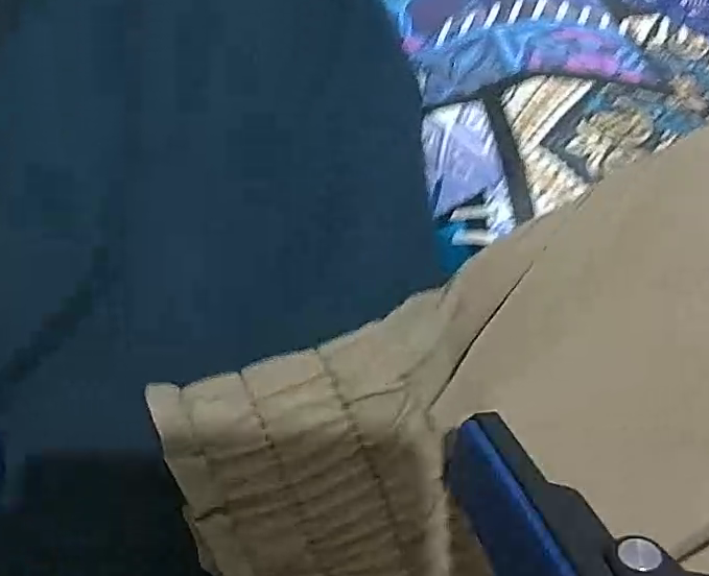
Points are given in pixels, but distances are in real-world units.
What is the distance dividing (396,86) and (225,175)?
6.3cm

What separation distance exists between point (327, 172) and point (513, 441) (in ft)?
0.337

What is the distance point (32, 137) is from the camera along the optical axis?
6.07 inches

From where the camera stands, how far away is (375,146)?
0.185 m

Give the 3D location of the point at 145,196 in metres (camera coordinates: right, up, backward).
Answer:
(-0.056, 0.025, -0.166)

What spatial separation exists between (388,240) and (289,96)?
0.177ft

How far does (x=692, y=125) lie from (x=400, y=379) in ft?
0.474

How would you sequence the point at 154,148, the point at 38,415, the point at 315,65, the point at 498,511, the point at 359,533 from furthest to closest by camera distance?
the point at 315,65 → the point at 154,148 → the point at 38,415 → the point at 359,533 → the point at 498,511

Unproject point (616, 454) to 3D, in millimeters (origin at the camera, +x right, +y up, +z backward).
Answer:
(56, -35, -124)

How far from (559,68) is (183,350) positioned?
5.96 inches

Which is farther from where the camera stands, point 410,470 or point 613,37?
point 613,37

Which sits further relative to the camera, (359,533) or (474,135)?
(474,135)

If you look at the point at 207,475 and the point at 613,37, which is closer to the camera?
the point at 207,475

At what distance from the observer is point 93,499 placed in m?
0.142

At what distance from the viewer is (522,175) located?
0.176m

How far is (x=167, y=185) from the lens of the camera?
16.9 centimetres

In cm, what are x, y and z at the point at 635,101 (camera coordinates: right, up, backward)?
(9.7, 6.0, -19.6)

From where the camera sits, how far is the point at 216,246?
0.552ft

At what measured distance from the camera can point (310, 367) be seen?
0.137 meters

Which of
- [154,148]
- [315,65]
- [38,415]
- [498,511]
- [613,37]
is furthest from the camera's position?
[613,37]

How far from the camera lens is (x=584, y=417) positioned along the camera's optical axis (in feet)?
0.421

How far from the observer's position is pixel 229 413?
13.3 centimetres

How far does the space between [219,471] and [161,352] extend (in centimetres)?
4.3
